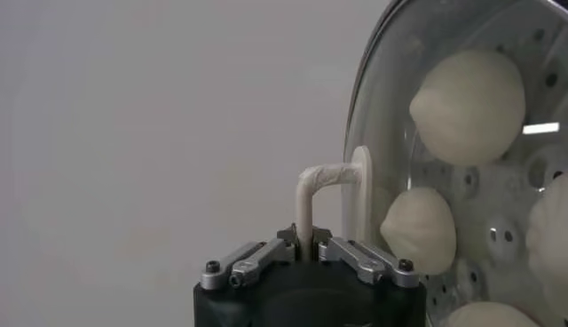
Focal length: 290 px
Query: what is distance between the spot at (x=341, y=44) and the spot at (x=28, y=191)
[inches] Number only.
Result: 21.4
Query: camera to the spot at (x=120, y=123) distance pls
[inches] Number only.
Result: 17.6
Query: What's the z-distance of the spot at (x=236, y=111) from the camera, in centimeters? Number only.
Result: 45.6
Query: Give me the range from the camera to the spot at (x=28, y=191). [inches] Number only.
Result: 17.7
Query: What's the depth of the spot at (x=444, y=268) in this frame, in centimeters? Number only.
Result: 24.4
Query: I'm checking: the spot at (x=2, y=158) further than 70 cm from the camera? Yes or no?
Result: No.
